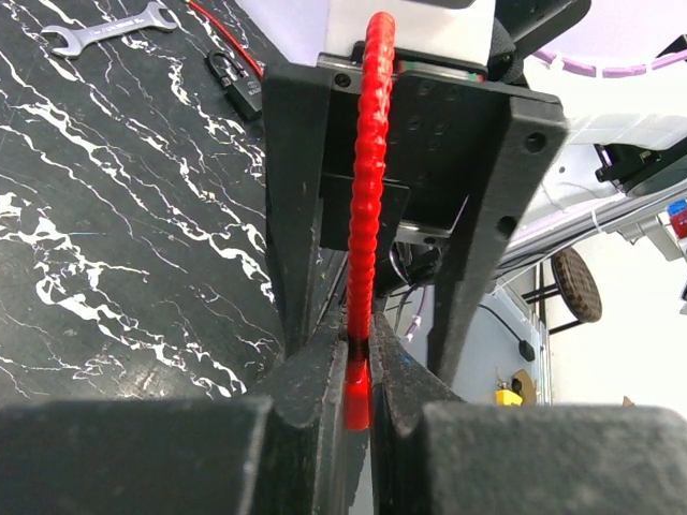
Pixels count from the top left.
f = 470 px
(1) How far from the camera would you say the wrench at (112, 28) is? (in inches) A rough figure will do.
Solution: ~20in
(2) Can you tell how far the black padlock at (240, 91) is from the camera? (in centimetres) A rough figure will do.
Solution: ~60cm
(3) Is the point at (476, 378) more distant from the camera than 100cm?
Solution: no
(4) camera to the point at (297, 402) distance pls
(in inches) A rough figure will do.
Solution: ~3in
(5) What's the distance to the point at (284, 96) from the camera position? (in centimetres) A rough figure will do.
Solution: ~15cm
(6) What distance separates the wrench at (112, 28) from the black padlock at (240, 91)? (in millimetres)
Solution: ~153mm
